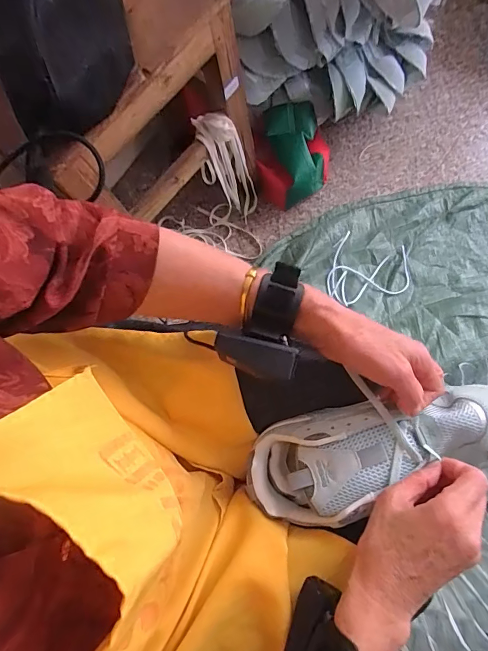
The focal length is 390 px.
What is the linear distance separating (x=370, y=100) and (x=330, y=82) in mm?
131

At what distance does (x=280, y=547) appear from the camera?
0.34 metres

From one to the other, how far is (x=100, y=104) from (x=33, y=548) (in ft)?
1.40

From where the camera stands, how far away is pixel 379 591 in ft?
0.87

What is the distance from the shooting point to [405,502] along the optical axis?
0.30 metres

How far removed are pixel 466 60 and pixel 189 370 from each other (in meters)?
1.03

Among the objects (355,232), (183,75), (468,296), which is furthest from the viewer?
(355,232)

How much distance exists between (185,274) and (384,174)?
749 millimetres

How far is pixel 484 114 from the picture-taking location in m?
0.86

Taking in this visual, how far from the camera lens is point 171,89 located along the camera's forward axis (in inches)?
21.42

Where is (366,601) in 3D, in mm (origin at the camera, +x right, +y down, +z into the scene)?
(92, 204, 264)

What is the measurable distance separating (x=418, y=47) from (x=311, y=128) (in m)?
0.26

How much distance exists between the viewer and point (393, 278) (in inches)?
31.96

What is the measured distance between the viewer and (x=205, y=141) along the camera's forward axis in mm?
674

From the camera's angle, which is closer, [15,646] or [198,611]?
[15,646]

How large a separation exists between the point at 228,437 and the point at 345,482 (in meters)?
0.12

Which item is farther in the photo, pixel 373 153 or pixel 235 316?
pixel 373 153

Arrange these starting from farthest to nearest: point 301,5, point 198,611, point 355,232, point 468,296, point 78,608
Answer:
point 355,232
point 468,296
point 301,5
point 198,611
point 78,608

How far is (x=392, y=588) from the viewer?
0.861 feet

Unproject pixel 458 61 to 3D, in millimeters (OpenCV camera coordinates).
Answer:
(518, -620, 907)

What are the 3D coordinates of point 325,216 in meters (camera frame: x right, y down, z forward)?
(0.193, -0.239, 0.880)

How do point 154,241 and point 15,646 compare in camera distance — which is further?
point 154,241

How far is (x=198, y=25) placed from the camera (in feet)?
1.63
